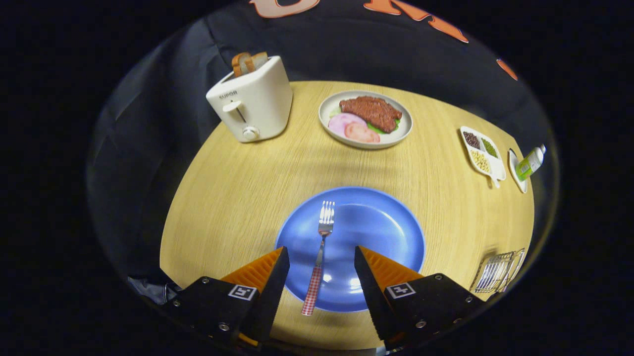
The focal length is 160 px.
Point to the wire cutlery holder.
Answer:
(497, 272)

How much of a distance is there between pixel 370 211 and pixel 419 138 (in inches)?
9.10

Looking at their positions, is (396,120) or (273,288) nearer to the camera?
(273,288)

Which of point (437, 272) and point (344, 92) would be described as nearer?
point (437, 272)

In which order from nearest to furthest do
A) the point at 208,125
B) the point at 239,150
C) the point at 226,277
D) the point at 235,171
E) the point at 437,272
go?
the point at 226,277 → the point at 437,272 → the point at 235,171 → the point at 239,150 → the point at 208,125

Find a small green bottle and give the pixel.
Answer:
[529, 162]

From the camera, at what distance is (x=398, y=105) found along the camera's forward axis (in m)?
0.318

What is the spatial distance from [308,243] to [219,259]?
7.12 inches

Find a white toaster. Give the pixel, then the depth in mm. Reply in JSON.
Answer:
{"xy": [253, 101], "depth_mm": 221}

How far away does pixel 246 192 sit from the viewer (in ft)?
0.926

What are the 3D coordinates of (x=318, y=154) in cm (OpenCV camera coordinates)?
(-0.5, -6.6, 30.3)

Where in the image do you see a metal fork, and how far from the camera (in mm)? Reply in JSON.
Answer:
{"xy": [321, 246], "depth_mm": 211}

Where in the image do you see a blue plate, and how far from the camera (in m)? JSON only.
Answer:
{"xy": [381, 232], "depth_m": 0.216}

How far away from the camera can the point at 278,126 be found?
1.010 feet

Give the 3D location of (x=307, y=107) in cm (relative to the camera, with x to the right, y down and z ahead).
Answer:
(-3.5, -23.2, 38.1)

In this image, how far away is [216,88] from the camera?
0.632 feet

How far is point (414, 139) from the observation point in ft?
0.988

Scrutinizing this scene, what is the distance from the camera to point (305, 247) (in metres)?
0.217

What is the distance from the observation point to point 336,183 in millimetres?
270

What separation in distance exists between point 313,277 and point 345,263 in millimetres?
56

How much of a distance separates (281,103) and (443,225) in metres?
0.404

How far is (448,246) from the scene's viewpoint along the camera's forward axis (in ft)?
0.629
